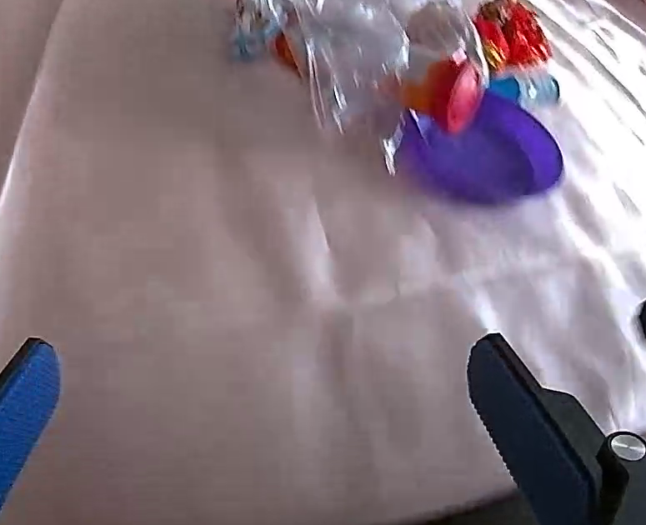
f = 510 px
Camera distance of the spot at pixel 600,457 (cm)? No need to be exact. Somewhere near 7 centimetres.
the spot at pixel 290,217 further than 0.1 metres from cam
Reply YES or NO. YES
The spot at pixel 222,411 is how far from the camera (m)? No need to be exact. I'd estimate 0.14 metres.
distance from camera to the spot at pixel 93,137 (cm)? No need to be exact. 18 centimetres.
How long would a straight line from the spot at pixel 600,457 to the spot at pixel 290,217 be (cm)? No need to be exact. The distance is about 13 centimetres.
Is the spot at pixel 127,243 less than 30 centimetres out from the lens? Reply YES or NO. YES
